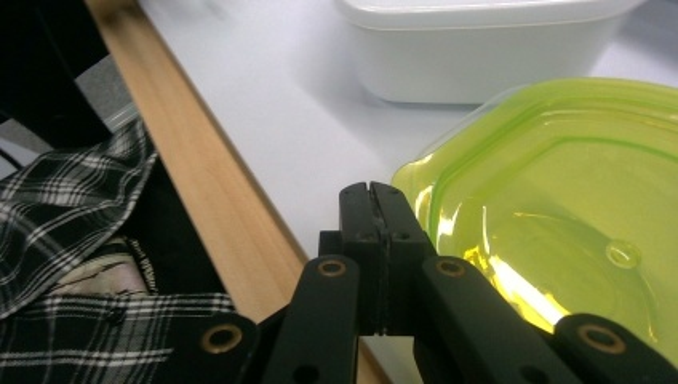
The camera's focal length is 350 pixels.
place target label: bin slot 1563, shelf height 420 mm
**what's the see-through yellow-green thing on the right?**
a plastic lid or container

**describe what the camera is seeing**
A black gripper is over a white table with a wooden edge, next to a translucent yellow-green plastic lid or container and a white tub, with black-and-white plaid fabric off to the left.

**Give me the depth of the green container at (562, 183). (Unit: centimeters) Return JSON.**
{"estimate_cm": 15.5}

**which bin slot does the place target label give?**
The label gives bin slot 1563.

